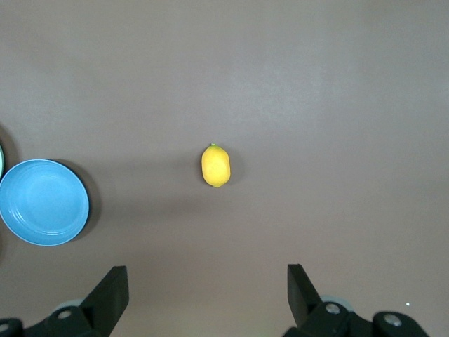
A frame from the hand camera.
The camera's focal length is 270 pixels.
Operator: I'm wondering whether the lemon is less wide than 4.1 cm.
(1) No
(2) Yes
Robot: (1) No
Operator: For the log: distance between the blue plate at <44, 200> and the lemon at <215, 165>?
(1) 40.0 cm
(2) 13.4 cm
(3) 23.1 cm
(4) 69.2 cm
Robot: (1) 40.0 cm
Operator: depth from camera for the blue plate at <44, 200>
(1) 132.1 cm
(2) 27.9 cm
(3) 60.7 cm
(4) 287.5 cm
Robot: (3) 60.7 cm
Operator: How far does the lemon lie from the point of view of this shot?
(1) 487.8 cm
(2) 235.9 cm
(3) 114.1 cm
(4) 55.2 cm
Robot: (4) 55.2 cm
